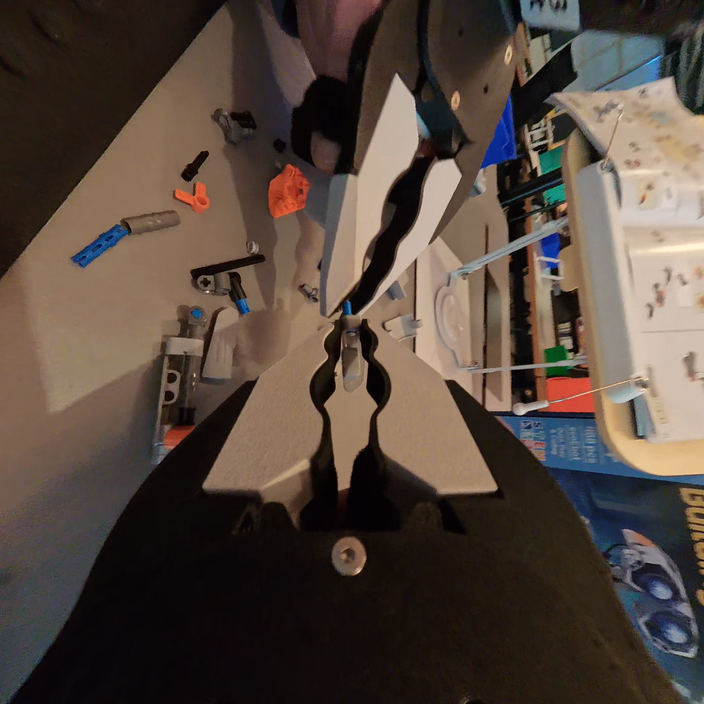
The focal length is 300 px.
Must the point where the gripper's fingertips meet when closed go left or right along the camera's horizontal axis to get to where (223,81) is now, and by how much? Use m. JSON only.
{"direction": "left", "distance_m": 0.079}

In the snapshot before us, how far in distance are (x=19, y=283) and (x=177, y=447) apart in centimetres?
9.8

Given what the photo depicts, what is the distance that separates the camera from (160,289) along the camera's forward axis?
142mm

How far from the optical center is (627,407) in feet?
0.824

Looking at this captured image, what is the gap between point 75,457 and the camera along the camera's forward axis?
112 mm

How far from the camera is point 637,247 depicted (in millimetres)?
252

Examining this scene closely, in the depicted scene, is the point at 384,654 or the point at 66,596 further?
the point at 66,596

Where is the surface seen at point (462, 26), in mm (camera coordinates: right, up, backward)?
(46, 134, -122)

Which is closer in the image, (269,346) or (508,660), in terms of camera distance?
(508,660)

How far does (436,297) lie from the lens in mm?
377

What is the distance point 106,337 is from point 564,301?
3.642 metres

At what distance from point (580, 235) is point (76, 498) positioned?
38.8 centimetres

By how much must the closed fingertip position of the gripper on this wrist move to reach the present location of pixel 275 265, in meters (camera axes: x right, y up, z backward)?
(-0.051, 0.043, -0.043)

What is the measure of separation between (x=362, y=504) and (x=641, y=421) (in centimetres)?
23.8

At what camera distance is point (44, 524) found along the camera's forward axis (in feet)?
0.343

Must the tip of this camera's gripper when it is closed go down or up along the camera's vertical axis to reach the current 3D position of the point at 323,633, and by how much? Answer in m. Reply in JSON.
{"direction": "down", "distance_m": 0.054}

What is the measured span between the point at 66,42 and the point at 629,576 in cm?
48.8

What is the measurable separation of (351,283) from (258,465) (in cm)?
9.8

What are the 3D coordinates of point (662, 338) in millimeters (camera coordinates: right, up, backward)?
(260, 11, -247)

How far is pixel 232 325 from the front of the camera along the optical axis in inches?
6.29

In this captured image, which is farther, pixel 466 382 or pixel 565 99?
pixel 466 382

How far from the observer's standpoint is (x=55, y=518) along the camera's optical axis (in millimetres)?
107

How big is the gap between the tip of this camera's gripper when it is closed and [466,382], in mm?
324

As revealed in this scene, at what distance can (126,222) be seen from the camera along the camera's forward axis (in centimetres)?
12.9

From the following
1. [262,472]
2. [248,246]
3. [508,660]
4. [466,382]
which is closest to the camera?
[508,660]

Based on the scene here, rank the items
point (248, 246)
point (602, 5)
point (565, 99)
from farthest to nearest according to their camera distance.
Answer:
1. point (565, 99)
2. point (248, 246)
3. point (602, 5)

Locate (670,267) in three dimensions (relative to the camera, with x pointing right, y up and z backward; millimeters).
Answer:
(274, 72, -254)
